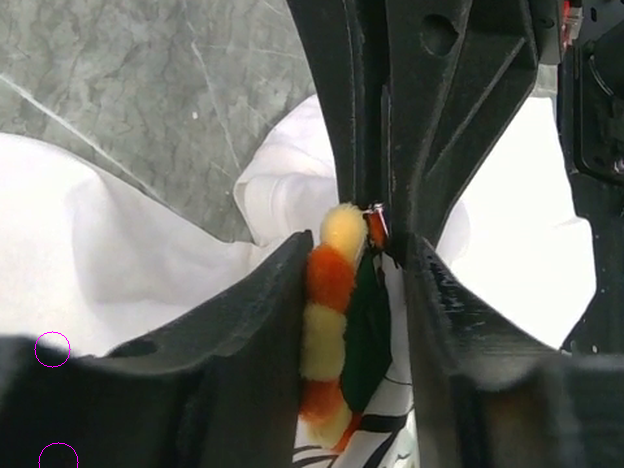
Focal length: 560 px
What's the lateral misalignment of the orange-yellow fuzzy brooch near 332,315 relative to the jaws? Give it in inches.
0.2 inches left
